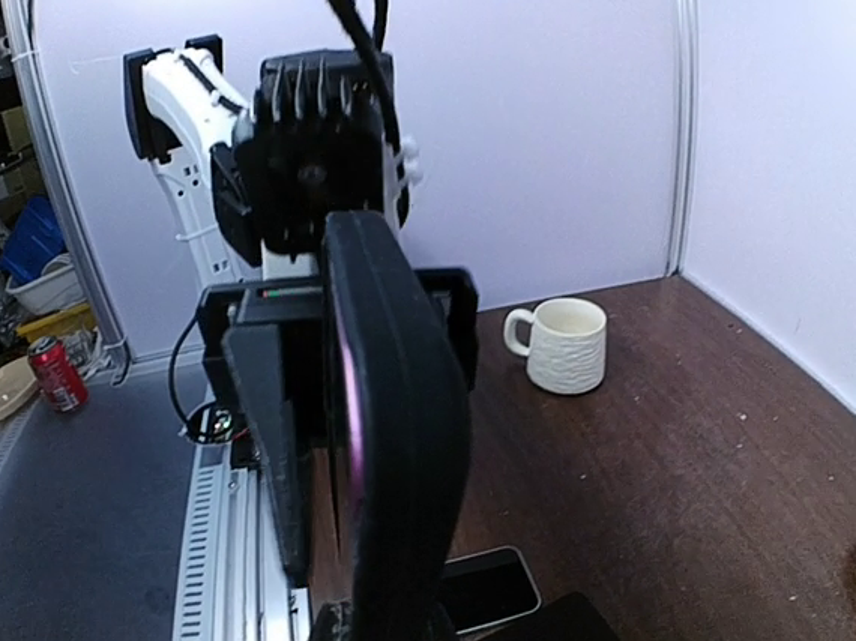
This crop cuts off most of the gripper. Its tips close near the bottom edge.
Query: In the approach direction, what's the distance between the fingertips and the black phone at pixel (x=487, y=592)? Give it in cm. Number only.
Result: 21.9
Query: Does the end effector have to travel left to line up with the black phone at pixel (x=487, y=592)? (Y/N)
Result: N
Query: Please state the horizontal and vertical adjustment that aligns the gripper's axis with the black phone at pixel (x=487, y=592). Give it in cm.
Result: right 8.6 and down 25.2
